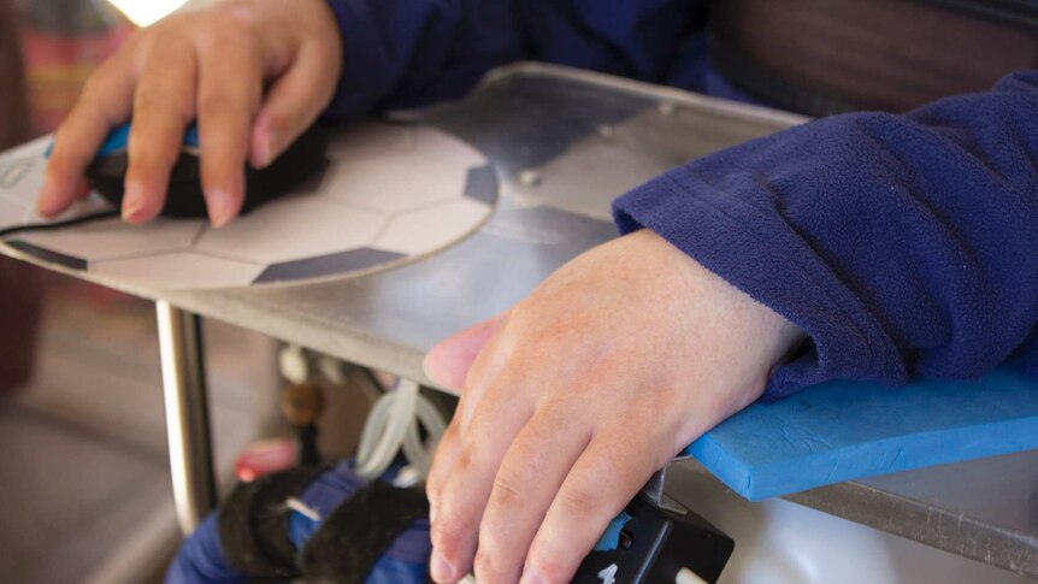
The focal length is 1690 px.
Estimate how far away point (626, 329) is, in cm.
58.5
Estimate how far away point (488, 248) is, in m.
0.717
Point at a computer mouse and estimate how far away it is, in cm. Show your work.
Position in the image: (189, 172)
Edge pixels: (86, 175), (326, 165)
Size in pixels = sqrt((326 - 86)^2 + (175 - 165)^2) = 240 px
Actual size ≈ 10.5 cm
Distance from the camera = focal length * actual size / size in pixels = 1690 * 10.5 / 240 = 73.9 cm
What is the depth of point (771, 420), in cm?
58.1
